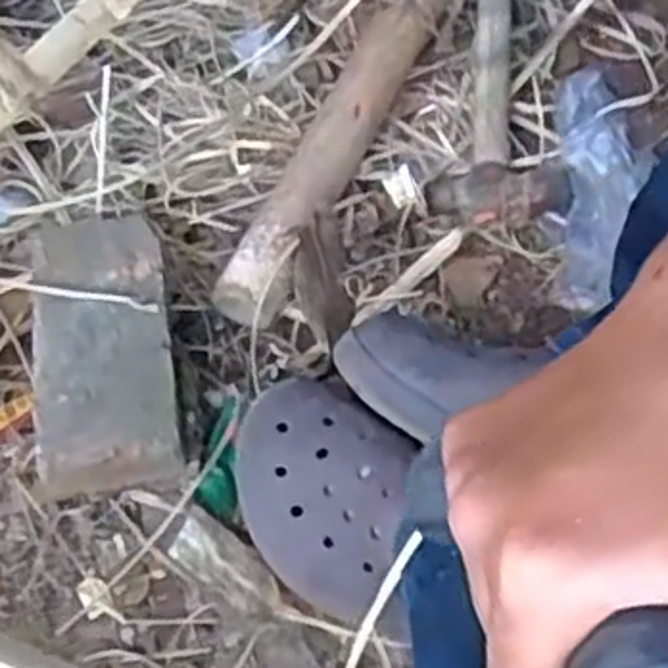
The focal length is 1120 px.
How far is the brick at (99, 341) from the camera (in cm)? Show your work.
Endpoints: (92, 217), (114, 495)
True span ≈ 17.2 cm
Apparent span = √((114 - 92)² + (495 - 217)²) = 279 px
Distance from the camera = focal length × true span / apparent span = 1120 × 17.2 / 279 = 69.0 cm
